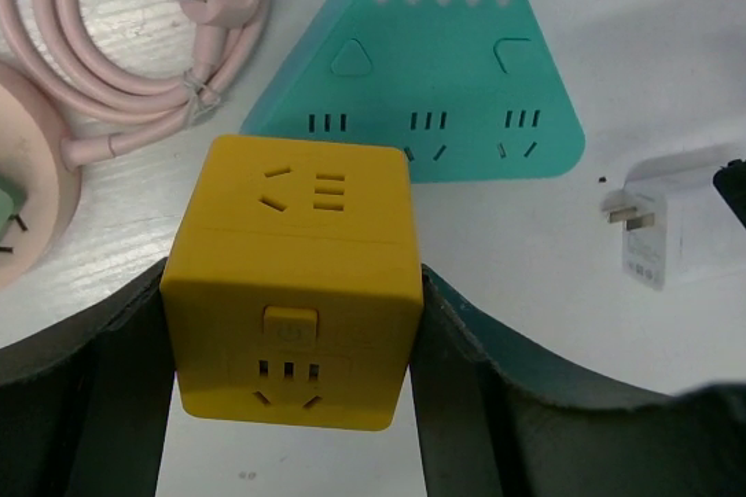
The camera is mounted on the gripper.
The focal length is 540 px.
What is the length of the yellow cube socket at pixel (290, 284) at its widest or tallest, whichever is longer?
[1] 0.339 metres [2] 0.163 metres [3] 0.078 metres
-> [3] 0.078 metres
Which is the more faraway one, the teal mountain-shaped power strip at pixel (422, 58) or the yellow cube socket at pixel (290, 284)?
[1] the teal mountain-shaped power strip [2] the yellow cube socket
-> [1] the teal mountain-shaped power strip
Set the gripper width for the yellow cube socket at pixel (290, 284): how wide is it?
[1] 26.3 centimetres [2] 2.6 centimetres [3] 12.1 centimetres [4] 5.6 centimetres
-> [4] 5.6 centimetres
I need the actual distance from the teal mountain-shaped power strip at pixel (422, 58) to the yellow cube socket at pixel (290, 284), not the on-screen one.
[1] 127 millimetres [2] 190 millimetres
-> [1] 127 millimetres
